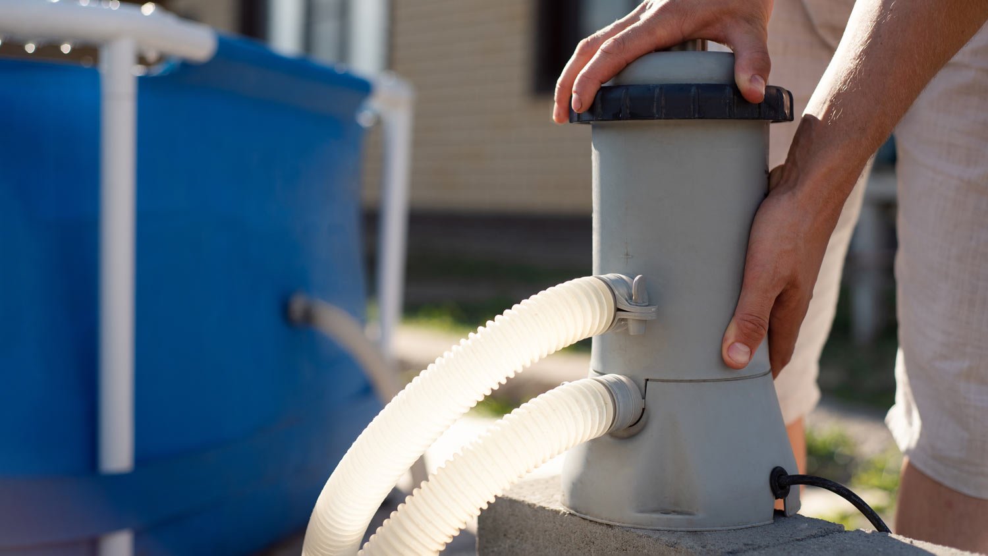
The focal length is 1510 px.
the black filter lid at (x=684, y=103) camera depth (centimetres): 111
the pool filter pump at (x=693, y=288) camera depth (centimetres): 114
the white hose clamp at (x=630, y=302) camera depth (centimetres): 113
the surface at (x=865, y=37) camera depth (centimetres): 117
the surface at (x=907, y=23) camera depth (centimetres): 115
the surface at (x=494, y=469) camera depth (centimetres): 109
